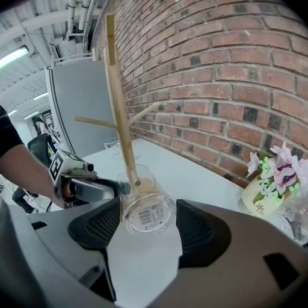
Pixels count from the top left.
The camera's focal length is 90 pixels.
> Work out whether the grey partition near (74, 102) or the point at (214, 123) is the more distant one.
the grey partition near (74, 102)
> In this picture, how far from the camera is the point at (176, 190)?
about 28.1cm
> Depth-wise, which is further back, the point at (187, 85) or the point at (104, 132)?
the point at (104, 132)
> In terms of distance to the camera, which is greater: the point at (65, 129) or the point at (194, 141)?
the point at (65, 129)
